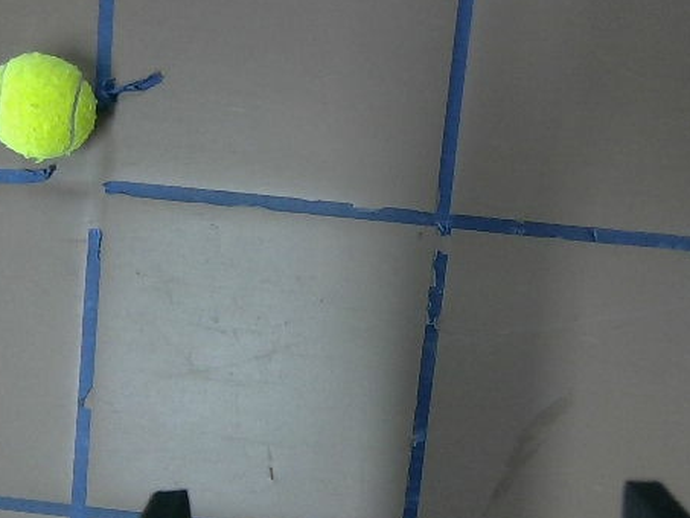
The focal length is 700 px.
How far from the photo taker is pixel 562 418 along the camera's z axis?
50.2cm

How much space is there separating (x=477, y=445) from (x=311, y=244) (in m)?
0.187

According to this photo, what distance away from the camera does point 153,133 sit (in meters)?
0.482

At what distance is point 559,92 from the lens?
472 millimetres

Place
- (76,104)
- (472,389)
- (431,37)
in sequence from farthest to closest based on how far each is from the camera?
(472,389) → (431,37) → (76,104)

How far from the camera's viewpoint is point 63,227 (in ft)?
1.616

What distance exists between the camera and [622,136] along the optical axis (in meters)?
0.475

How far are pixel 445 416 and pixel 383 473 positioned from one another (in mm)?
61

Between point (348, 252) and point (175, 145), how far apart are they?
139mm

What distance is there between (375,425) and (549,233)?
18.2 cm

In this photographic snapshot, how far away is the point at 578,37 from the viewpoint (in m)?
0.467

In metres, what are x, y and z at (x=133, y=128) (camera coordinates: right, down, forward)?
(-0.145, -0.089, 0.482)

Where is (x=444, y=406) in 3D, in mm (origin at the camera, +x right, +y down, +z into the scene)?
(70, 105, 503)

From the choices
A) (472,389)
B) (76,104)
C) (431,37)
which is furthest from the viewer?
(472,389)

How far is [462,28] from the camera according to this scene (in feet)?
1.535

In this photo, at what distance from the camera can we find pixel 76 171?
48.7 centimetres

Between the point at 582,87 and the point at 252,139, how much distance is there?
226 mm

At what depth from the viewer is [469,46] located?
0.469 metres

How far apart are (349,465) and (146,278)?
19.7cm

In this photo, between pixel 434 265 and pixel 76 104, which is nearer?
pixel 76 104

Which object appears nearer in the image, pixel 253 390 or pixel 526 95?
pixel 526 95

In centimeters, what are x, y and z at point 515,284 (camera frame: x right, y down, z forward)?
(11.9, 1.7, 49.0)
